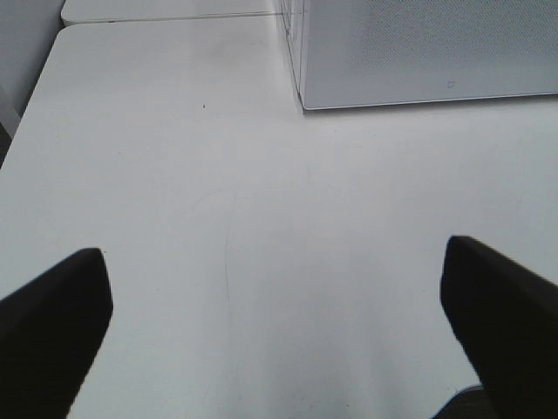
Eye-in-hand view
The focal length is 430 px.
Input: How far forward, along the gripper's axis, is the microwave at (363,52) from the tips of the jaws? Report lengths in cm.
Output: 38.8 cm
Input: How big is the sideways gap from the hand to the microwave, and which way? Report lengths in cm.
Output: 9.8 cm right
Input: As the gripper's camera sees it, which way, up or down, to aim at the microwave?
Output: up
